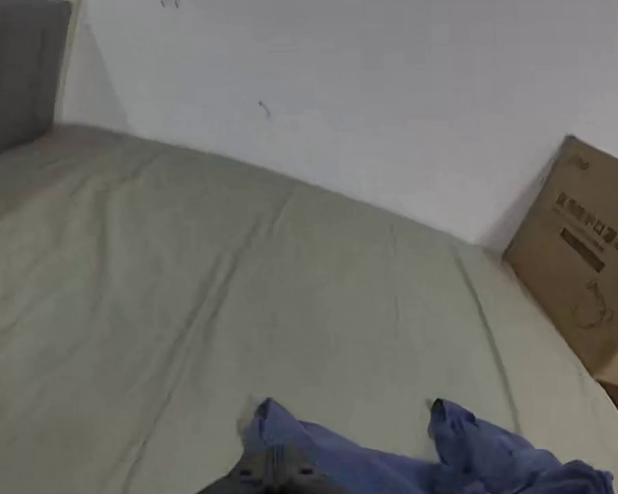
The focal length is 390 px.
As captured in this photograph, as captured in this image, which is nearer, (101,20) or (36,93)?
(36,93)

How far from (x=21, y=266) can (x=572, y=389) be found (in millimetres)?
987

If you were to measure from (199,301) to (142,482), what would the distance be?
0.836 feet

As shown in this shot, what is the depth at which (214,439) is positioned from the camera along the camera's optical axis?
311 mm

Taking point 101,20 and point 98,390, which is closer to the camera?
point 98,390

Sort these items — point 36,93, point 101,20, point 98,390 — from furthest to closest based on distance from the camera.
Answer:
point 101,20, point 36,93, point 98,390

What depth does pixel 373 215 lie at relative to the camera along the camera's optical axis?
42.00 inches

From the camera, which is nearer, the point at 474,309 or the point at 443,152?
the point at 474,309

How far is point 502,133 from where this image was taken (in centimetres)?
108.8

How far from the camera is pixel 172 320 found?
1.393ft

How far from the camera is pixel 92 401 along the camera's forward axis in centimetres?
29.1

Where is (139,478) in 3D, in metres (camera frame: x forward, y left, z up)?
(0.248, 0.133, -0.182)

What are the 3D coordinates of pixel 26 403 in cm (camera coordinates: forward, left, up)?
(25.7, 24.6, -13.2)

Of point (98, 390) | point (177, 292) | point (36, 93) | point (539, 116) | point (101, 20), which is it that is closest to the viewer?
point (98, 390)

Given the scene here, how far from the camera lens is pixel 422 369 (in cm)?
52.0

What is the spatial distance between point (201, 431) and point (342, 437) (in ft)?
0.474

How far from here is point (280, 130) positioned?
1.048m

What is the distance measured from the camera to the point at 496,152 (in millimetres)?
1114

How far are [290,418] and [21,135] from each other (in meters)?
0.888

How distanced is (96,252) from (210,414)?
0.954 feet

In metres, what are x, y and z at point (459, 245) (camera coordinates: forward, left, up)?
(1.155, -0.467, 0.012)

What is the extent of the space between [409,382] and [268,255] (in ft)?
1.002

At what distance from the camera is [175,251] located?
55.3 cm
